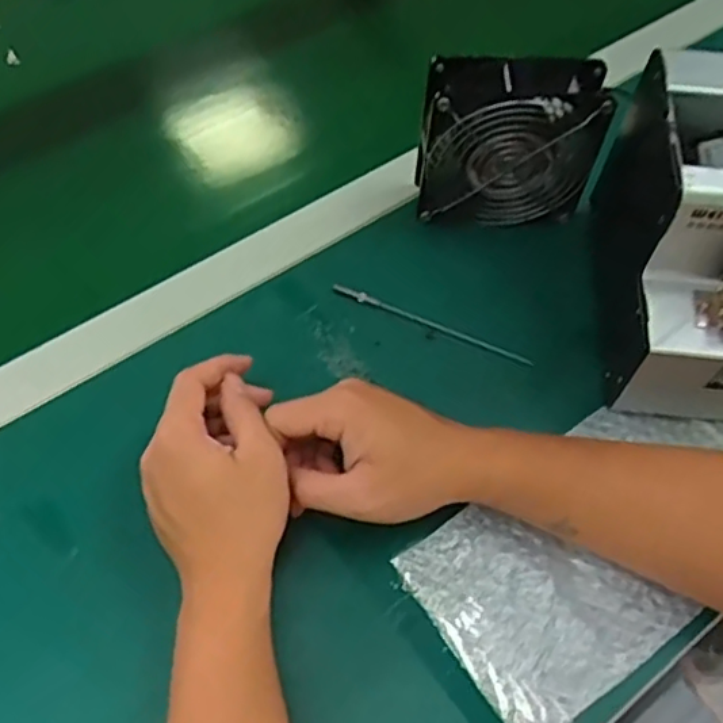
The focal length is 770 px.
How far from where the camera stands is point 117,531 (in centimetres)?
44.3

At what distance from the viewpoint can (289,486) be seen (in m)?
0.421

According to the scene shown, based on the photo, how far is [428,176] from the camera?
557mm

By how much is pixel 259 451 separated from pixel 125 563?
0.109 metres

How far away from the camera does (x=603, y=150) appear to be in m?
0.520

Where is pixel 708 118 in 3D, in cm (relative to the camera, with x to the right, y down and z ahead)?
(21.5, -15.0, 47.5)

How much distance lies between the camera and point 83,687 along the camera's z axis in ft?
1.352

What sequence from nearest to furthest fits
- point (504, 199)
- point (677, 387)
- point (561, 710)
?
point (561, 710) → point (677, 387) → point (504, 199)

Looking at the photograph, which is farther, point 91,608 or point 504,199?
point 504,199

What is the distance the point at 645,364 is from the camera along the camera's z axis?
1.444 feet

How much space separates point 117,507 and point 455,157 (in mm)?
318

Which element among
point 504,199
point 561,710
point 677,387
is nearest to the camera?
point 561,710

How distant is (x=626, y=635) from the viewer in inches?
16.59

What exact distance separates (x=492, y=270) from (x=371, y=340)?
0.435ft

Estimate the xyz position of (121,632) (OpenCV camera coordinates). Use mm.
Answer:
(-133, 150, 424)

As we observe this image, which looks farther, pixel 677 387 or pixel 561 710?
pixel 677 387

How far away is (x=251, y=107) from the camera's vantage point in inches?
74.31

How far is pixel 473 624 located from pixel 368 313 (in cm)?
21.7

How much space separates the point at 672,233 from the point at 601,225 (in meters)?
0.159

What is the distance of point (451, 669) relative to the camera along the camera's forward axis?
1.375ft

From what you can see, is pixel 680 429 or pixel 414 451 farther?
pixel 680 429

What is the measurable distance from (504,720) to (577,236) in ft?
1.168

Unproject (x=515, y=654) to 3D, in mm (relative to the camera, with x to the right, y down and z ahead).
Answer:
(84, 159, 418)
